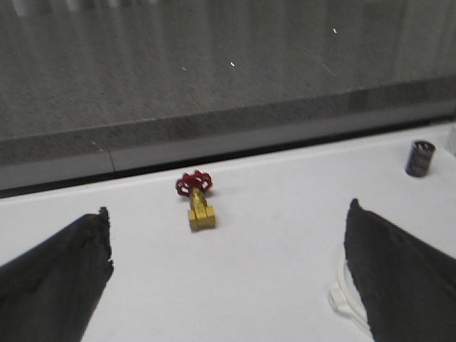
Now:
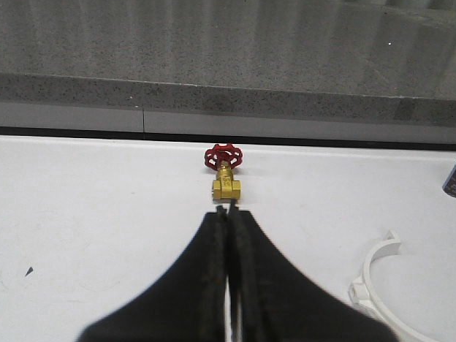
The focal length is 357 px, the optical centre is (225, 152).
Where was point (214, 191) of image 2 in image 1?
[190, 221]
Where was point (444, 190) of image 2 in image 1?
[407, 172]
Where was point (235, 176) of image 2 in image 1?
[209, 200]
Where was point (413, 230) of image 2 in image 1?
hidden
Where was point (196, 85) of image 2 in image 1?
[153, 118]
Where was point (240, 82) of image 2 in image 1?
[195, 106]
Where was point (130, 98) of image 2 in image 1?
[93, 143]
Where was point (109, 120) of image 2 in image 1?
[78, 167]
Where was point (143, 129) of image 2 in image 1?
[113, 168]
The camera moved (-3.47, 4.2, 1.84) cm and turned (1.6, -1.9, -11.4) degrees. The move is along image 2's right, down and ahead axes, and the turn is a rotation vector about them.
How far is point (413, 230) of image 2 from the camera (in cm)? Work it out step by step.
In image 1: hidden, so can't triangulate
Depth by eye ~ 44.1 cm
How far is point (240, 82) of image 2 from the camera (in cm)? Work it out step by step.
In image 1: (195, 106)
Lens distortion: small
With the camera's turn undone = (195, 106) rotated by (-1.6, 1.9, 11.4) degrees = (216, 112)
Parallax in y = 112 - 82 = 30 px
Pixels from centre = 112 - 152 = -40 px
Depth = (focal length * move down - pixels from centre * move ahead) / parallax = (357 * 4.2 - (-40) * 1.84) / 30 = (1499.4 - (-73.6)) / 30 = 1573 / 30 = 52.4 cm
